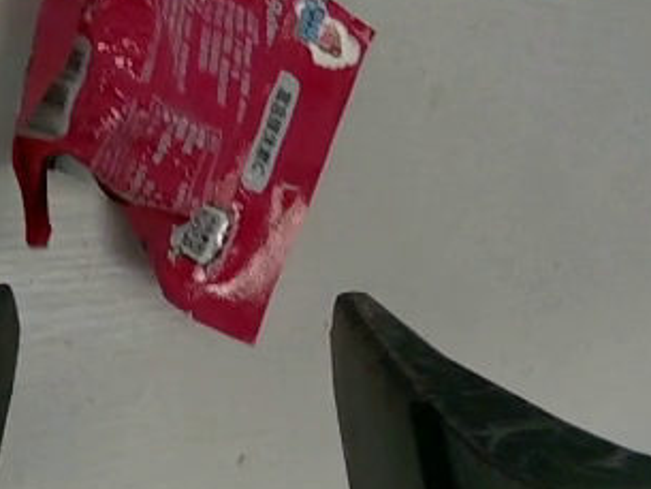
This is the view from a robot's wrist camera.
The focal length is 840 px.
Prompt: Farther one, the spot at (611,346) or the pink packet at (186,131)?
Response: the spot at (611,346)

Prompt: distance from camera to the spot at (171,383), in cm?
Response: 22.1 cm

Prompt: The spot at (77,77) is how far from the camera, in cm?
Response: 15.4 cm

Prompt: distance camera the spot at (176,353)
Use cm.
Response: 21.9 cm

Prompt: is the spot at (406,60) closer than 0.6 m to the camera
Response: yes

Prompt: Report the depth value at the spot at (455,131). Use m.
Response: 0.258 m

